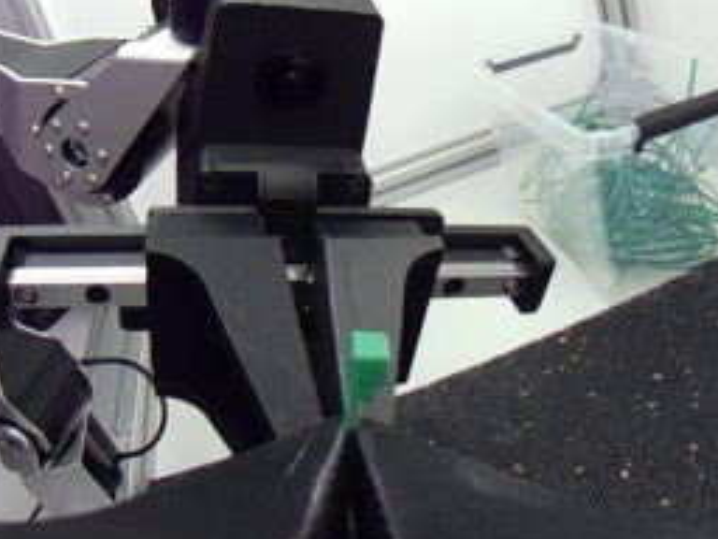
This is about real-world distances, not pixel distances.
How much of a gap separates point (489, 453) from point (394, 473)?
385mm

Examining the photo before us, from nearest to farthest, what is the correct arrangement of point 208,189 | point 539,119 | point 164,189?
point 208,189
point 539,119
point 164,189

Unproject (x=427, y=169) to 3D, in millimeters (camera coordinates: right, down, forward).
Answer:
(88, -128, 809)

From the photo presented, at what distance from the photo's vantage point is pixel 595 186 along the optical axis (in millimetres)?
456

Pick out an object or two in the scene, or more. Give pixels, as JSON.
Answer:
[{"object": "transparent bin", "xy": [626, 155]}]

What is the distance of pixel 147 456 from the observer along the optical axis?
1.697 feet

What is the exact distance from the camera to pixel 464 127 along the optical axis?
0.829 m

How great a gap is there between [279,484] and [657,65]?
61.4cm

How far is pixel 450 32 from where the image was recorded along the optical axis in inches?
30.00

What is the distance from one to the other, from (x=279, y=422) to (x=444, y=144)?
74.5 centimetres

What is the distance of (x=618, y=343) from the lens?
0.476 m

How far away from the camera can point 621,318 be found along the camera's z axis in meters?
0.498

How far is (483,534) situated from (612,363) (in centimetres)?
45.5

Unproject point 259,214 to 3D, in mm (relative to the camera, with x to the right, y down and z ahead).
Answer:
(-26, -14, 165)

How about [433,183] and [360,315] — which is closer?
[360,315]

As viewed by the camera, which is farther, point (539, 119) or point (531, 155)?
point (531, 155)

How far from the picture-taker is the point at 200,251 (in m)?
0.140

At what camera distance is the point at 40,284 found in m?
0.150
